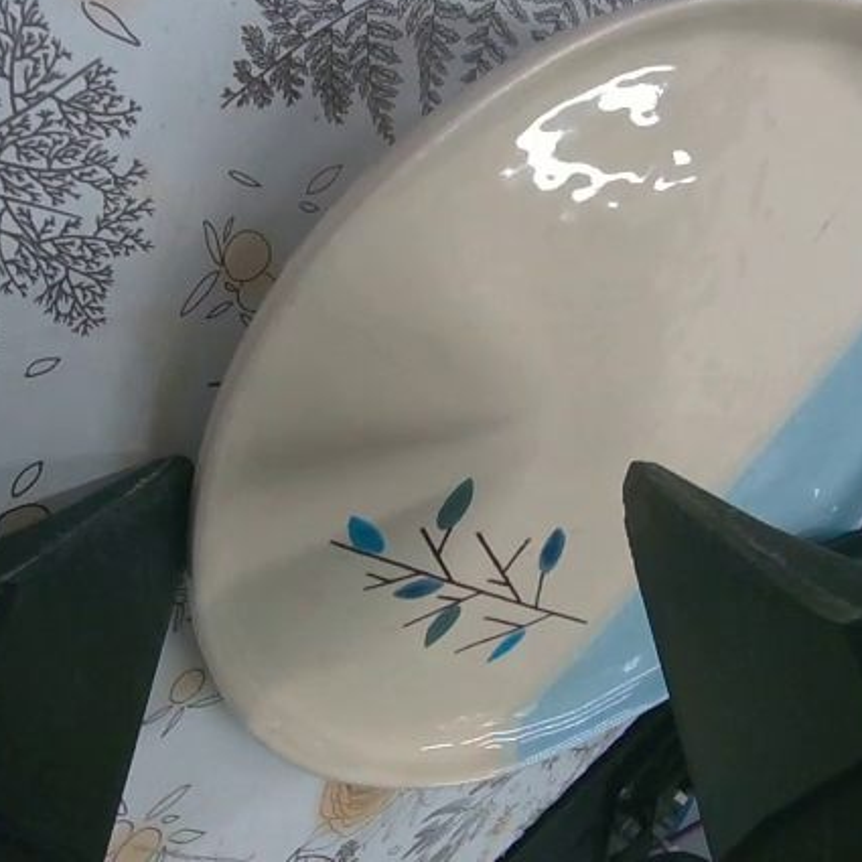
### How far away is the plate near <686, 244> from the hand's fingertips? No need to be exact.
About 8 centimetres straight-line.

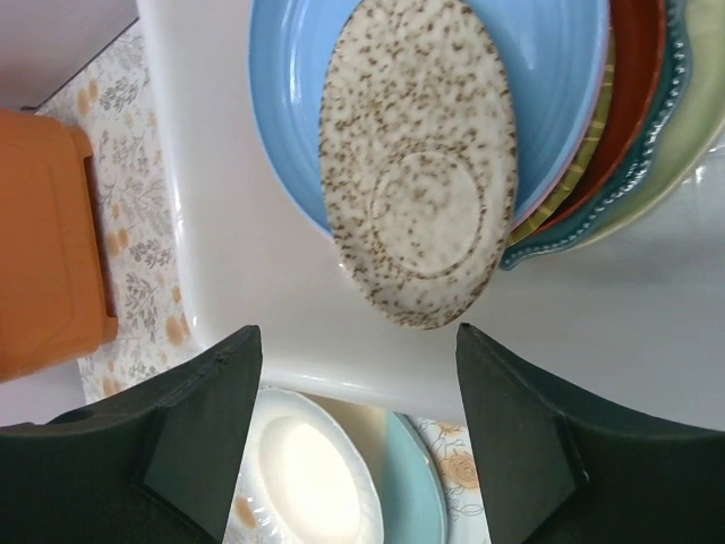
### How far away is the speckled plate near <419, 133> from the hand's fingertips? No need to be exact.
About 12 centimetres straight-line.

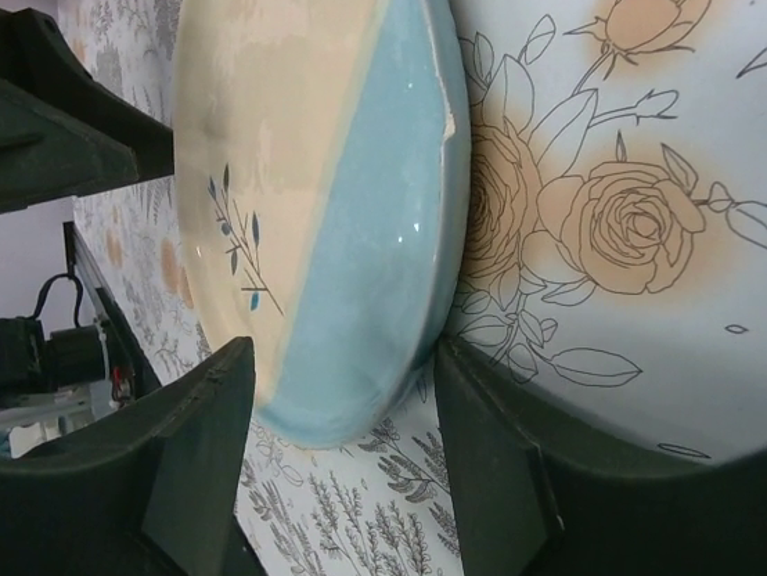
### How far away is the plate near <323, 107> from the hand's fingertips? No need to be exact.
About 8 centimetres straight-line.

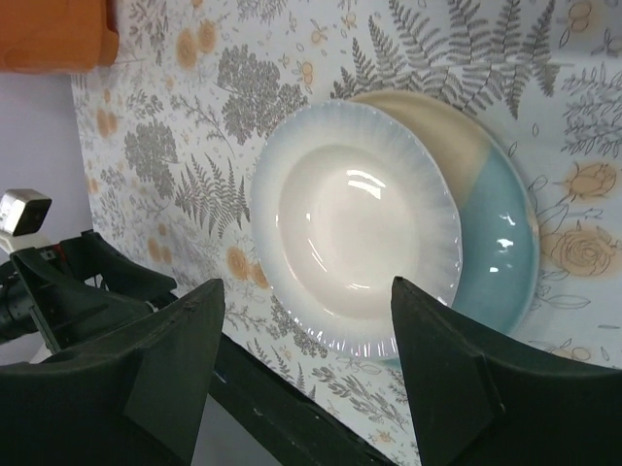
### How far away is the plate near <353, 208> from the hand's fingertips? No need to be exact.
About 14 centimetres straight-line.

